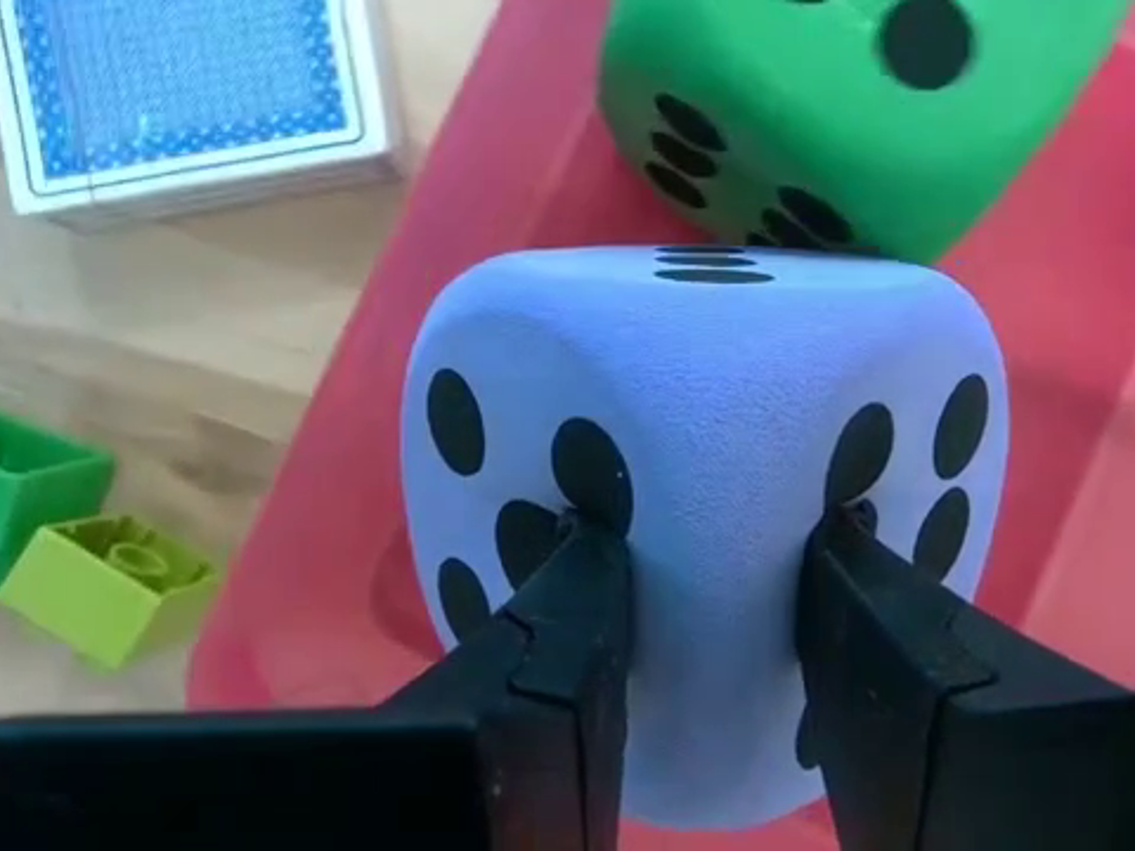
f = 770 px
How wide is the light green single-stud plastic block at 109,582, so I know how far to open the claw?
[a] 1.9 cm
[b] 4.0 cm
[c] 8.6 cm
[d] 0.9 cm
b
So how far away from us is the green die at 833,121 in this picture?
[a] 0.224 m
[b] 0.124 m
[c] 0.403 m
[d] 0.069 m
b
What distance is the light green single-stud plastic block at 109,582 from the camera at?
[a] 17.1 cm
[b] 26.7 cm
a
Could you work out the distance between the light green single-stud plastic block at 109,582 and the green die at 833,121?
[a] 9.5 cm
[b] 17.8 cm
b
